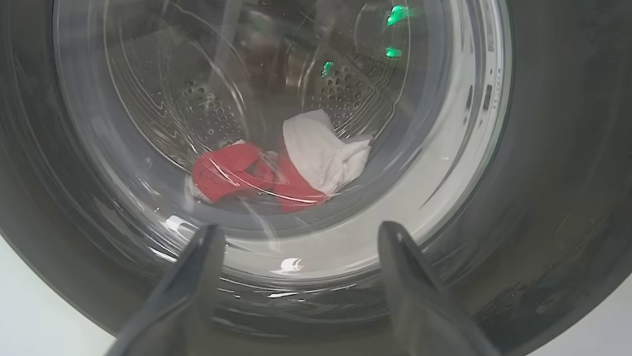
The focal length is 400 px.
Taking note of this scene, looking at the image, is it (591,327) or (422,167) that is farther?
(591,327)

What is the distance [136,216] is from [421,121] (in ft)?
0.901

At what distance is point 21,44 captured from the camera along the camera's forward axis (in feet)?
0.907

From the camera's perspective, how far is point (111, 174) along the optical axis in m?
0.343

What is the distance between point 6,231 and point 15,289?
10.1 centimetres

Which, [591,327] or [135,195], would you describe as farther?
[591,327]

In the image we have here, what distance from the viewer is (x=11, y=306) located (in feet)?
1.252

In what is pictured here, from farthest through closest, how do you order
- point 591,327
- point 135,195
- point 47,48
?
point 591,327, point 135,195, point 47,48

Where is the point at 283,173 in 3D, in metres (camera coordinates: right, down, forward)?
(-0.034, -0.003, 0.419)

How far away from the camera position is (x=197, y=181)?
0.393m

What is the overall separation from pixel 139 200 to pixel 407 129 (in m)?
0.257

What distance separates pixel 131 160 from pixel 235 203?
0.107 m

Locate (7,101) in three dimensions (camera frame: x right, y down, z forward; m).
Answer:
(-0.227, -0.057, 0.281)

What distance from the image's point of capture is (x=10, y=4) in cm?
26.2

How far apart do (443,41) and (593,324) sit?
758 millimetres

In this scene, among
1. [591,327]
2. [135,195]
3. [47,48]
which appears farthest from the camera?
[591,327]

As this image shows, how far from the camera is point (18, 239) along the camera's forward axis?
314mm

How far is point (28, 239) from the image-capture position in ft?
1.034

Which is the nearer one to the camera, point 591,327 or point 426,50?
point 426,50

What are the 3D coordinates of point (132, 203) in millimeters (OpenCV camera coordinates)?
(-168, 23, 354)

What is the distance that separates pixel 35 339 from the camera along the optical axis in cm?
40.4

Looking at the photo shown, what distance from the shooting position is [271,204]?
40.8 cm

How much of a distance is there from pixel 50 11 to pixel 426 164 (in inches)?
13.10
